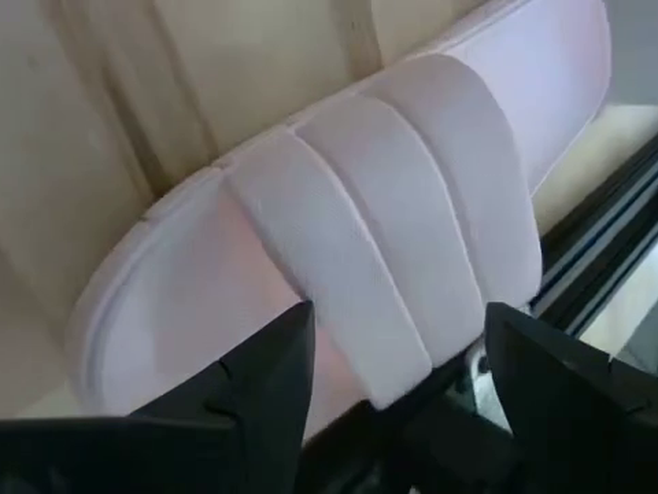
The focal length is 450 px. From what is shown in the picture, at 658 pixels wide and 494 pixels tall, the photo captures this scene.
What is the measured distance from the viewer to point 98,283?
120 millimetres

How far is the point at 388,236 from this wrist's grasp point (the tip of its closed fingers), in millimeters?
24

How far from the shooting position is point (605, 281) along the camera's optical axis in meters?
0.296

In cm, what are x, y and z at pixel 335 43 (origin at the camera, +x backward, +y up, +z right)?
(-15.6, 7.2, 0.2)

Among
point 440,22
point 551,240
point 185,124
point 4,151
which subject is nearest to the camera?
point 4,151

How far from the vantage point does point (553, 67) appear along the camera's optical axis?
20.4 centimetres

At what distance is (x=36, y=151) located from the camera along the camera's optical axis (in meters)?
0.115

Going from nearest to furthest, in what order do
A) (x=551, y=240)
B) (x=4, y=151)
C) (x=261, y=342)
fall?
1. (x=261, y=342)
2. (x=4, y=151)
3. (x=551, y=240)

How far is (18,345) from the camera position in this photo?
0.122 m

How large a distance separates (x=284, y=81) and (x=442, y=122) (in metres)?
0.058

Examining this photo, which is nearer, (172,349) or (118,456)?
(118,456)

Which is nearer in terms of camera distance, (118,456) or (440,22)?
(118,456)

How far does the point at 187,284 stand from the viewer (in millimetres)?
132

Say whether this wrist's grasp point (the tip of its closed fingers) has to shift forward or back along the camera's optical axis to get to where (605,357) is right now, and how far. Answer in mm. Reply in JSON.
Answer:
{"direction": "back", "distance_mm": 34}

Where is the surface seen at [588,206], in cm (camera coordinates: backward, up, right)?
(-28.2, 2.7, 17.4)

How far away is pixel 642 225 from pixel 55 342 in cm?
38.4

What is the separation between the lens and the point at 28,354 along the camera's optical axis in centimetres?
12.4

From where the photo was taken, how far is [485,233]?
13.2 cm

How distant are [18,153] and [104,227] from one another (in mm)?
26

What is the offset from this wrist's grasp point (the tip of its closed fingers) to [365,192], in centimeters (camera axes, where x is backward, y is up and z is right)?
(-0.6, 3.1, -1.1)

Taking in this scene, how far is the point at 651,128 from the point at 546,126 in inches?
7.41

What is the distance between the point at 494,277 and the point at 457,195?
32 mm

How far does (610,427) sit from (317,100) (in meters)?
0.132

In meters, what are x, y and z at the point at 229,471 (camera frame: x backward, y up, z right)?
(-0.055, -0.027, -0.012)

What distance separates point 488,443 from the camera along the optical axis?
15.6 centimetres

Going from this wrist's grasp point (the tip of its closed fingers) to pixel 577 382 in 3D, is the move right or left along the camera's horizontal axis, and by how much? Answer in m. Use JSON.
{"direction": "right", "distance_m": 0.019}
